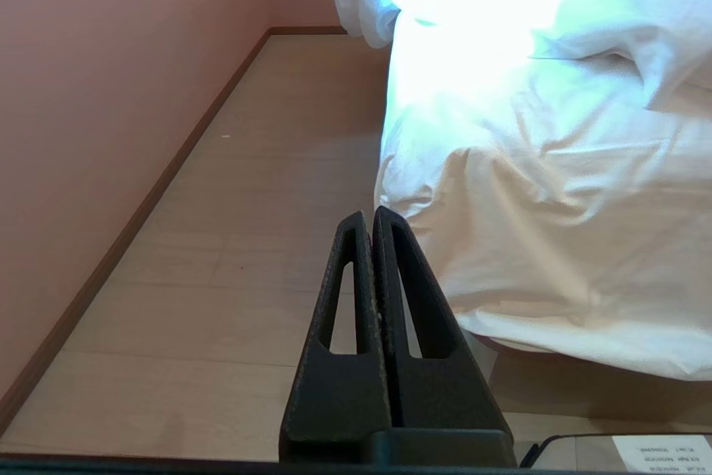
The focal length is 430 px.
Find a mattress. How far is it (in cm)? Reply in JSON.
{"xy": [570, 193], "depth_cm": 41.7}
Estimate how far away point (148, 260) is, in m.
1.044
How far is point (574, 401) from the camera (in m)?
0.728
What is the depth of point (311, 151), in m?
1.357
